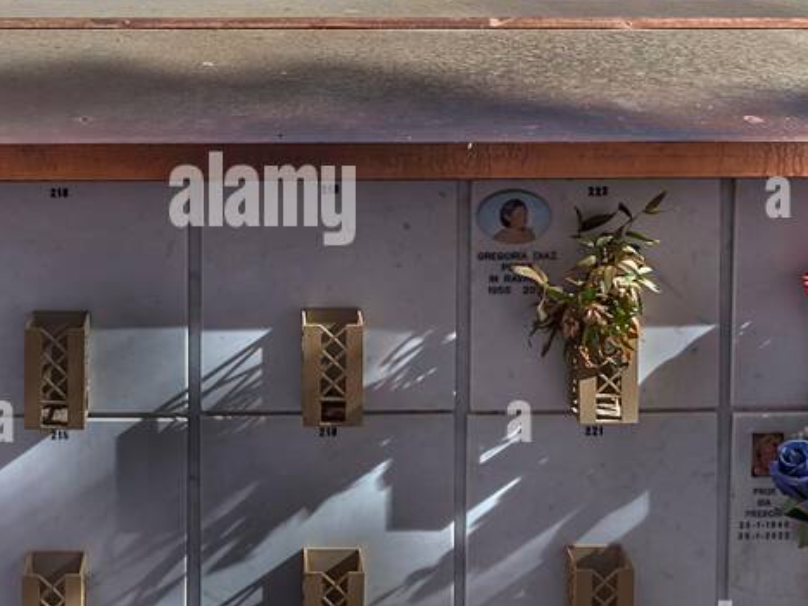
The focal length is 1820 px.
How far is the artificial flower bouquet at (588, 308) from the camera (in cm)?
232.4
